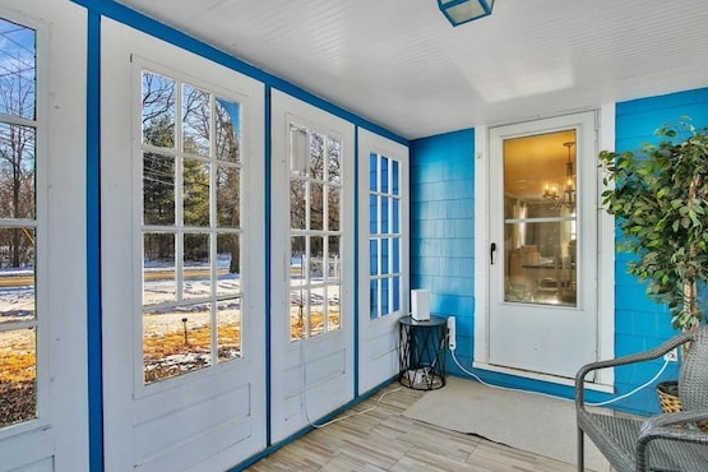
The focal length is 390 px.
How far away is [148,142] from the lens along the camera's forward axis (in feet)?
6.06

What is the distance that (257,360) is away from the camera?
7.53 feet

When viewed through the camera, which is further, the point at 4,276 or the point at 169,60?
the point at 169,60

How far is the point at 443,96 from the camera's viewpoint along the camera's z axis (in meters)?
2.90

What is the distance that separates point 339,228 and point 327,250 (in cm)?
22

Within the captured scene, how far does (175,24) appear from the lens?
6.32 feet

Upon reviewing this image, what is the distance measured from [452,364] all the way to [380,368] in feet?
2.50

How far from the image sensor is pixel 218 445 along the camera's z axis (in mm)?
2071

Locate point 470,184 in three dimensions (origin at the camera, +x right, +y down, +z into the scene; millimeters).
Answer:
(1079, -477, 3678)

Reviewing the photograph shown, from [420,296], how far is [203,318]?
207 cm

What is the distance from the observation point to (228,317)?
2165 mm

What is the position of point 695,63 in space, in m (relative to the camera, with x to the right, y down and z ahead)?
(2.03, -1.02, 2.39)

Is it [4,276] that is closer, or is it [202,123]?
[4,276]

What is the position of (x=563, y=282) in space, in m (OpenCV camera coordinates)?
(1.73, 0.39, 3.26)

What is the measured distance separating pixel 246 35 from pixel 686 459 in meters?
2.65

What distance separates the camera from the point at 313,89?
2.74 metres

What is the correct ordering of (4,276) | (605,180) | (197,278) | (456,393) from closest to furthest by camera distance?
(4,276) < (197,278) < (605,180) < (456,393)

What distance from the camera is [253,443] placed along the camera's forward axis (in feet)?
7.41

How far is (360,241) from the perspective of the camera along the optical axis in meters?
3.23

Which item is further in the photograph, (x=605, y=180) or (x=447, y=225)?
(x=447, y=225)

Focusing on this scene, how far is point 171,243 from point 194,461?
111 cm

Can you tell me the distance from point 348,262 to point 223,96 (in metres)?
1.50

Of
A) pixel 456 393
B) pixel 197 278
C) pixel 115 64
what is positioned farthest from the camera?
pixel 456 393
